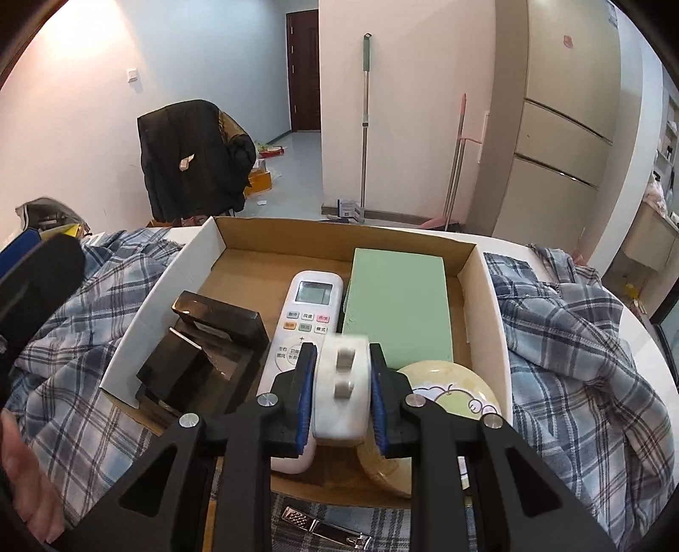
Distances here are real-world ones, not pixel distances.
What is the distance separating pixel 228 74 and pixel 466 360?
3.04 metres

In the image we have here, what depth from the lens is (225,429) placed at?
0.07 m

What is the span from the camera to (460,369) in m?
0.12

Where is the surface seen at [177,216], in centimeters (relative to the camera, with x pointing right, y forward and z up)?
(-91.3, 124.2, 37.8)

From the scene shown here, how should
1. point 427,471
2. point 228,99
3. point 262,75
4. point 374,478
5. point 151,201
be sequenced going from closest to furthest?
point 427,471
point 374,478
point 151,201
point 228,99
point 262,75

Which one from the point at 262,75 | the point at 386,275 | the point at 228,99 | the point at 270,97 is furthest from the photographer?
the point at 270,97

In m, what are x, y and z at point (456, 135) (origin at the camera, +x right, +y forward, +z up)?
(0.648, 1.161, 0.813)

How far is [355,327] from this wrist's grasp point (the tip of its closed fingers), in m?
0.03

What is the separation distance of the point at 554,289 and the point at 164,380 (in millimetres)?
345

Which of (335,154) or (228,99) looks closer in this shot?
(335,154)

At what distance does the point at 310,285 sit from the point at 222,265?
98 mm

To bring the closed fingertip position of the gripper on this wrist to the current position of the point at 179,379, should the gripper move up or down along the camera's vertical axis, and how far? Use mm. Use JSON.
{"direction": "down", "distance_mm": 19}

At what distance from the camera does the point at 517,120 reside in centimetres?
71.2

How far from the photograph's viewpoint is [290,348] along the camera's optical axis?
159 millimetres

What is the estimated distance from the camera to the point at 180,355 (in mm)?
130

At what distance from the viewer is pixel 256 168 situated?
6.325 feet

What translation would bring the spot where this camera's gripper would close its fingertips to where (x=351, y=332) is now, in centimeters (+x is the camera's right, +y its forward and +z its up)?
(0.6, 2.6, 0.7)

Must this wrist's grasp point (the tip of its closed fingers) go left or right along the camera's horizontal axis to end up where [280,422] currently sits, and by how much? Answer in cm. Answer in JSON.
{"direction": "left", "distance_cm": 1.9}

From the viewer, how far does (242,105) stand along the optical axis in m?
2.29

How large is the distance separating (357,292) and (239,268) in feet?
0.38

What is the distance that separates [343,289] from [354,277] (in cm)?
2.6

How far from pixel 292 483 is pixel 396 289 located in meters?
0.14

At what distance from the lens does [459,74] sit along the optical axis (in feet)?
3.02

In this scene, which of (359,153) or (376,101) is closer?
(376,101)

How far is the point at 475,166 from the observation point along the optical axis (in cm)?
124.0

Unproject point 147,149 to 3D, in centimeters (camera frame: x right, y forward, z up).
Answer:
(-95.9, 91.8, 67.5)

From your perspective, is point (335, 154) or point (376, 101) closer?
point (376, 101)
